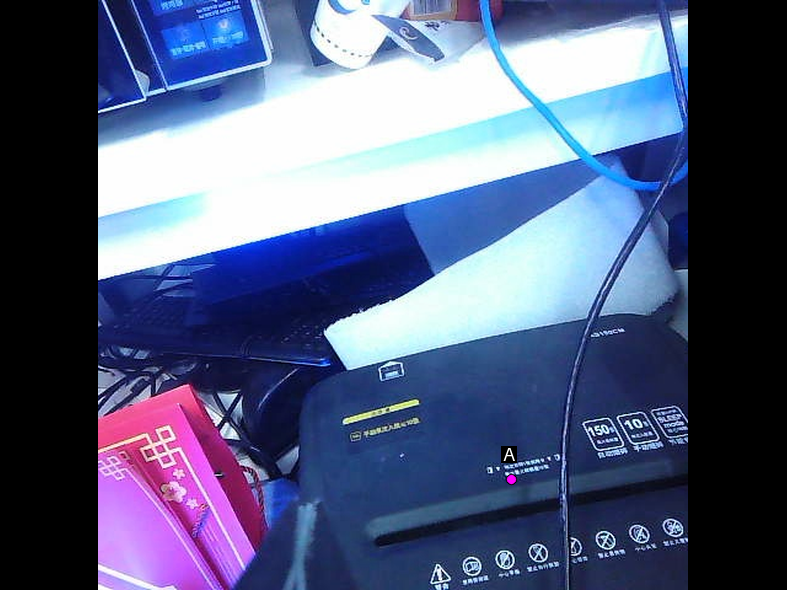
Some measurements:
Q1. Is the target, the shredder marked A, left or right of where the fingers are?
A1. right

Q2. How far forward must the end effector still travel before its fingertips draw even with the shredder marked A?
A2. 21.0 centimeters

